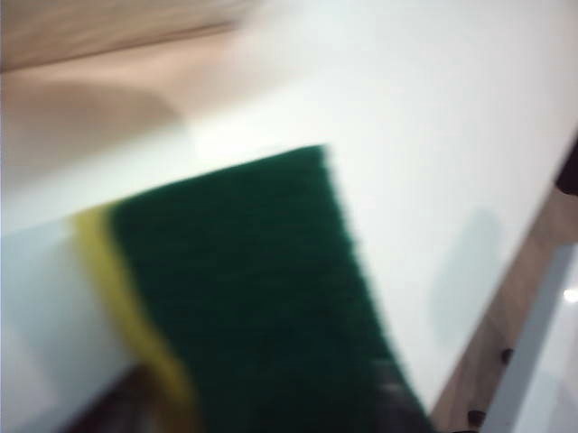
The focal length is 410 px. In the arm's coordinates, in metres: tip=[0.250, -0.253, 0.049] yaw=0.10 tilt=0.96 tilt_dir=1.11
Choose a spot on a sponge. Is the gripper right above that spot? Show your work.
Sponge: at (253, 298)
Going straight down, the gripper lands at: (256, 381)
Offset right in the image ≈ -0.005 m
Offset up in the image ≈ 0.018 m
Image right, in the arm's axes = (cos(yaw), sin(yaw)) = (cos(0.10), sin(0.10)) = (0.995, 0.100)
Image up, in the arm's axes = (-sin(yaw), cos(yaw)) = (-0.100, 0.995)
Move = offset right * image right + offset up * image up = -0.005 * (0.995, 0.100) + 0.018 * (-0.100, 0.995) = (-0.007, 0.017) m
Target = tip + move = (0.250, -0.253) + (-0.007, 0.017) = (0.243, -0.236) m
Distance to move = sqrt((-0.007)^2 + 0.017^2) = 0.018 m
Lined up (within 0.02 m)? 0.018 < 0.02, so yes
